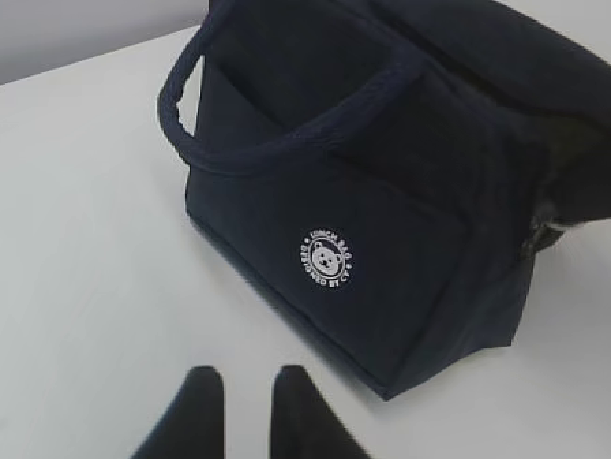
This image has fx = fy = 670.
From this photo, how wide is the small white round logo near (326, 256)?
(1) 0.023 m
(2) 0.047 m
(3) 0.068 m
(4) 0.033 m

(4) 0.033 m

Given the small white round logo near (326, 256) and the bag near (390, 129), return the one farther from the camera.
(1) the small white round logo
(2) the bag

(1) the small white round logo

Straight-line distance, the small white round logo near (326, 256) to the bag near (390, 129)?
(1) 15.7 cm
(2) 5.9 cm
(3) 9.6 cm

(3) 9.6 cm

